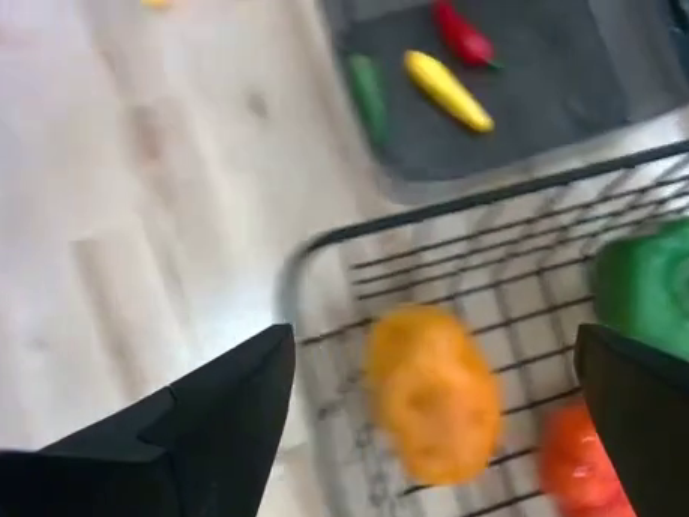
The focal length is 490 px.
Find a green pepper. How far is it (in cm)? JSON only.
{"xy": [674, 286], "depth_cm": 23.2}
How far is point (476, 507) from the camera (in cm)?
28.3
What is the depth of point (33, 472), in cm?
3.8
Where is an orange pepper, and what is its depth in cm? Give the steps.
Location: (434, 394)
Endpoints: (384, 314), (480, 474)
Size in the image = sqrt((480 - 384)**2 + (474 - 314)**2) = 187 px
True size ~ 9.0 cm
Distance = focal length * true size / size in the image = 490 * 9.0 / 187 = 23.6 cm
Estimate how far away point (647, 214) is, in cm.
31.4
